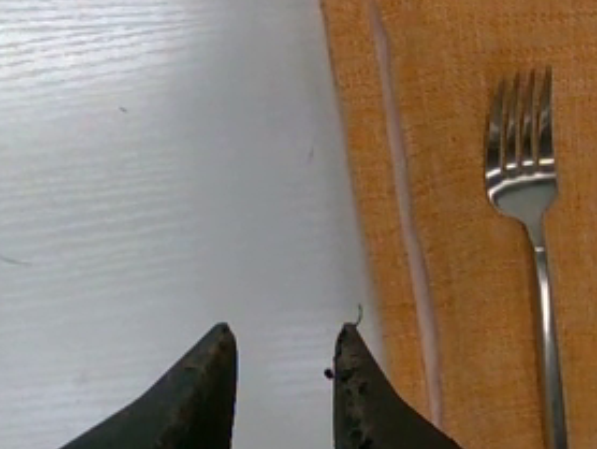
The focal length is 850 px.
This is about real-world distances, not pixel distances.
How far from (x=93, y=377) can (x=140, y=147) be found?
92 millimetres

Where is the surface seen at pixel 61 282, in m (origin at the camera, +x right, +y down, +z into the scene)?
(-0.088, 0.022, 0.316)

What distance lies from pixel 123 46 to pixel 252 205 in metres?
0.07

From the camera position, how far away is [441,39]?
29.2cm

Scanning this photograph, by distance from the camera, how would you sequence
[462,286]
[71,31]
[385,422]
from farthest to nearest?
1. [462,286]
2. [71,31]
3. [385,422]

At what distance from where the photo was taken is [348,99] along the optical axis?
290 millimetres

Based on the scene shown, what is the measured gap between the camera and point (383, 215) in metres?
0.30

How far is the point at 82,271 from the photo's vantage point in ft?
1.03

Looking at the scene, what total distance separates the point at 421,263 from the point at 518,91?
0.07m

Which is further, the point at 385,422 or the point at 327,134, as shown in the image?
the point at 327,134

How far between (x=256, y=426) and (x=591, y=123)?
174 millimetres

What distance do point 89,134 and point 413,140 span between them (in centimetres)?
11.5

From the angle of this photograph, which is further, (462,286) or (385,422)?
(462,286)

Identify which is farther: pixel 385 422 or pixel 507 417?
pixel 507 417

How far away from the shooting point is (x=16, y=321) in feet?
1.04

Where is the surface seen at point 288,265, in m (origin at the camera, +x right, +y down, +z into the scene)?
(-0.004, 0.016, 0.321)

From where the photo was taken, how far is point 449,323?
0.31 m

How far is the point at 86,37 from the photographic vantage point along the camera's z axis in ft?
0.97

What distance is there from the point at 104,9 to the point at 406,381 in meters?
0.17

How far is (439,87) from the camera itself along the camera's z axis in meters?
0.30

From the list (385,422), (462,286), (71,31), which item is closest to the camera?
(385,422)

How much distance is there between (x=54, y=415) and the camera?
0.33 m

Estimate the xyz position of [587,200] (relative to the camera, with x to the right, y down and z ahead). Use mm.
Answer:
(109, -9, 317)
